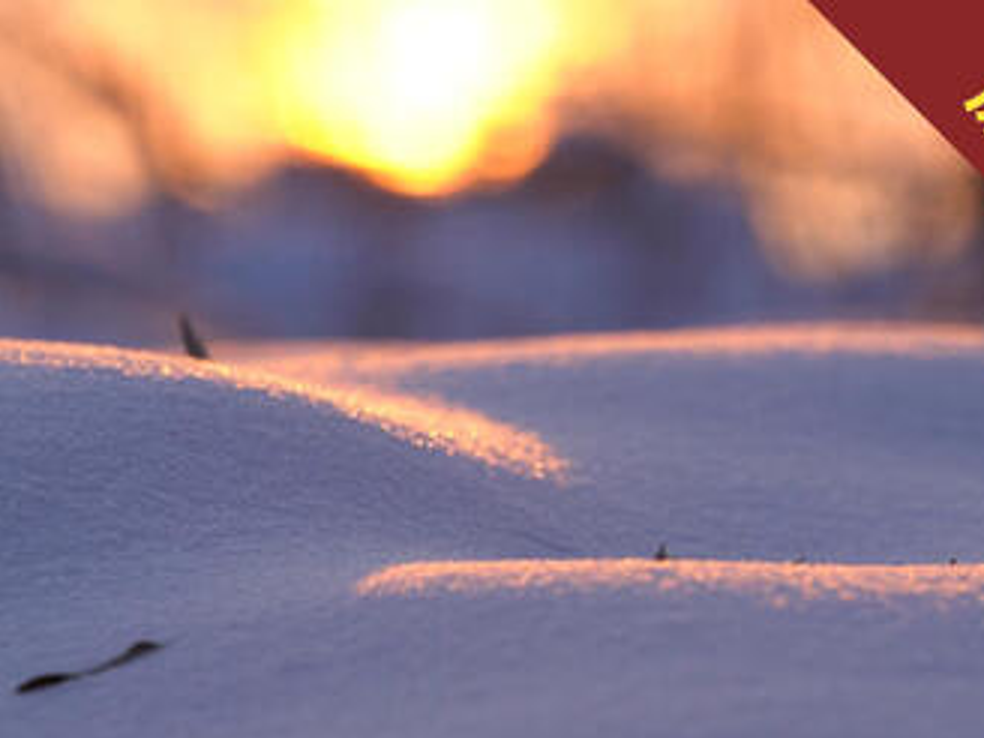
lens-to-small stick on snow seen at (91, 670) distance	59 centimetres
